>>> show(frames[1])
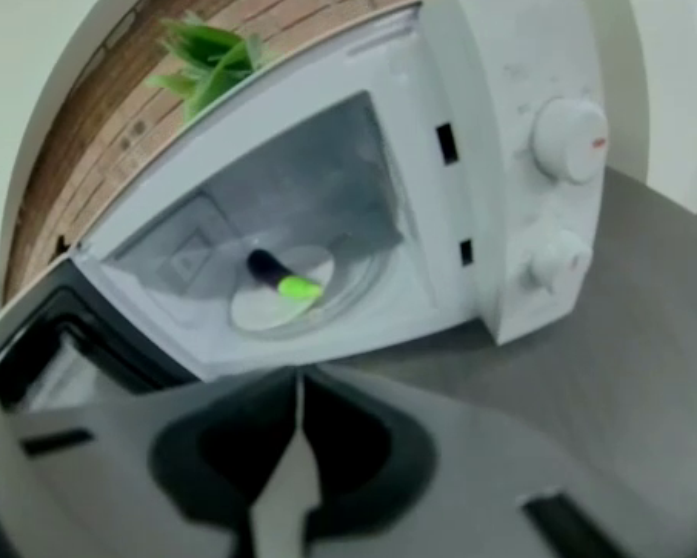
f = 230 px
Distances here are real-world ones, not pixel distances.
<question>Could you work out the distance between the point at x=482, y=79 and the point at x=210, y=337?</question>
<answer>35.4 centimeters.</answer>
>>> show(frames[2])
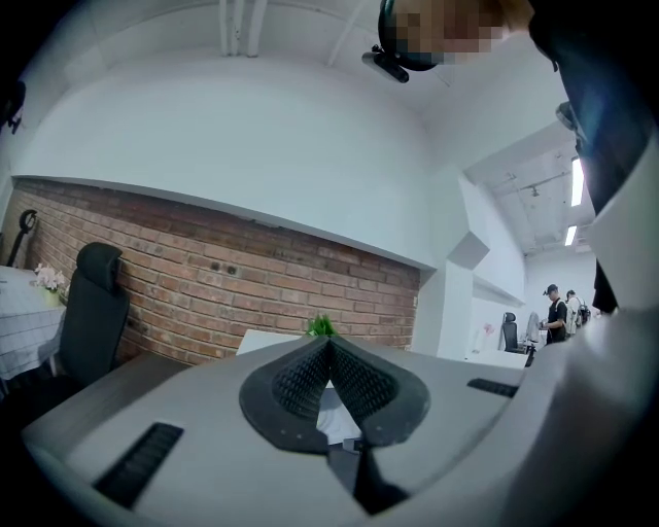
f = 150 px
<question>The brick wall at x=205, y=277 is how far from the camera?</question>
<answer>53.3 centimeters.</answer>
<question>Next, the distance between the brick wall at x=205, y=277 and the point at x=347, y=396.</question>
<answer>68.6 centimeters.</answer>
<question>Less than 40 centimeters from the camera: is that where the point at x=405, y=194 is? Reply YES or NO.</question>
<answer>NO.</answer>
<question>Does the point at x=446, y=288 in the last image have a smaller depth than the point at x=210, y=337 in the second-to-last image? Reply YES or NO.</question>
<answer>NO.</answer>
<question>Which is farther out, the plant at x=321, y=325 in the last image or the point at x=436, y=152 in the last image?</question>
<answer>The point at x=436, y=152 in the last image.</answer>
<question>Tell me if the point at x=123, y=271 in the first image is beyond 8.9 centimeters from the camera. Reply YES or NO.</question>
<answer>YES.</answer>
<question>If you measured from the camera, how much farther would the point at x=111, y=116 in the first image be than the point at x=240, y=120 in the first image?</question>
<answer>20.4 centimeters.</answer>
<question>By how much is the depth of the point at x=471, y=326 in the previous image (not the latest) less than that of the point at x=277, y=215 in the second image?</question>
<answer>31.2 centimeters.</answer>
